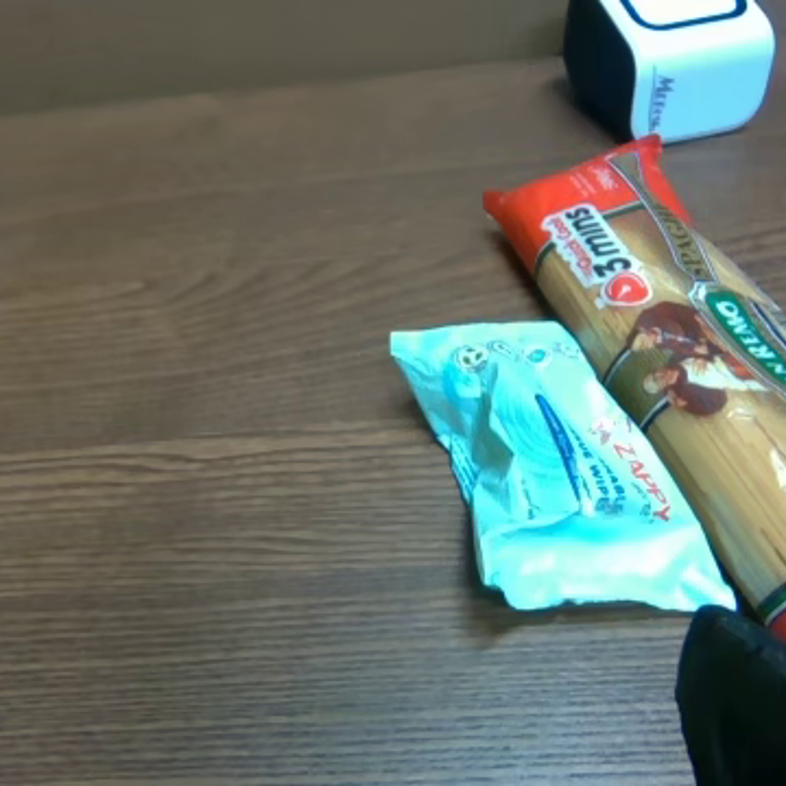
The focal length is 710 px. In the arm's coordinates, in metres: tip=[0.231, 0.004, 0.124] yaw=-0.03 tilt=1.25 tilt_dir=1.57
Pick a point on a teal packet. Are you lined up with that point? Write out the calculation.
Teal packet: pixel (588, 531)
Spot straight below the gripper: below the image
Offset right in the image ≈ 0.089 m
Offset up in the image ≈ 0.092 m
Image right, in the arm's axes = (cos(yaw), sin(yaw)) = (cos(-0.03), sin(-0.03)) = (1.000, -0.030)
Image up, in the arm's axes = (-sin(yaw), cos(yaw)) = (0.030, 1.000)
Move = offset right · image right + offset up · image up = 0.089 · (1.000, -0.030) + 0.092 · (0.030, 1.000) = (0.092, 0.089) m
New position = tip + move = (0.231, 0.004) + (0.092, 0.089) = (0.323, 0.093) m
Distance to move = √(0.092² + 0.089²) = 0.128 m
Lined up (within 0.02 m)? 0.128 ≥ 0.02, so no
